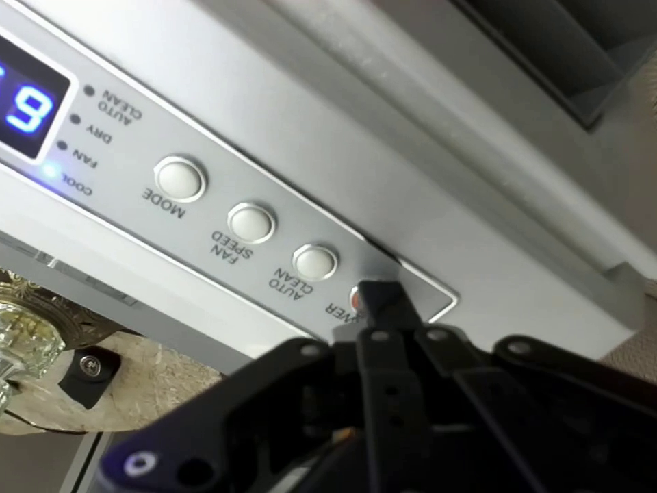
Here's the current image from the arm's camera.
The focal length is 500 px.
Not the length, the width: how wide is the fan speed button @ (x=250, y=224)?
1.6 cm
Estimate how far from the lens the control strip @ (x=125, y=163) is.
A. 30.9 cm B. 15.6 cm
B. 15.6 cm
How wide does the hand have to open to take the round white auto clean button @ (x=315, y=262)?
1.6 cm
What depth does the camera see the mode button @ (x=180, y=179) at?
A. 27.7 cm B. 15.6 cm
B. 15.6 cm
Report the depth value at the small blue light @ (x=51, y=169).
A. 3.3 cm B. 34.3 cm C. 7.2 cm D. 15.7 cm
D. 15.7 cm
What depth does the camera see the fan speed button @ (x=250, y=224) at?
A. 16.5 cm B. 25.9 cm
A. 16.5 cm
